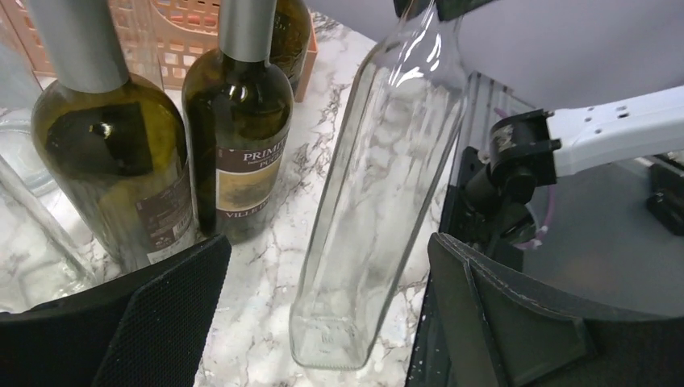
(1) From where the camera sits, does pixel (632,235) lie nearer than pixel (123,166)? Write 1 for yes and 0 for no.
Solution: 0
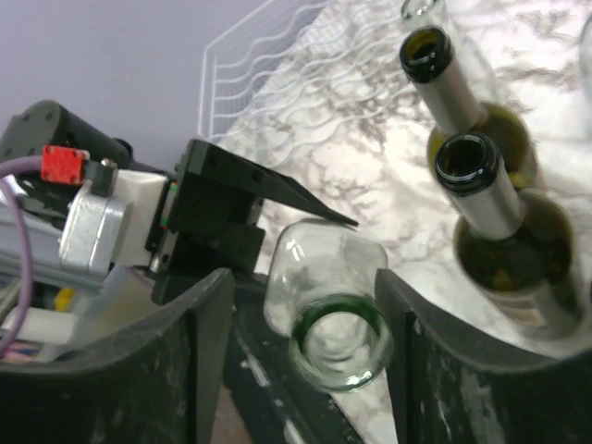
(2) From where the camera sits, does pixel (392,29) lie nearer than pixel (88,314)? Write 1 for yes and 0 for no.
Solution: 1
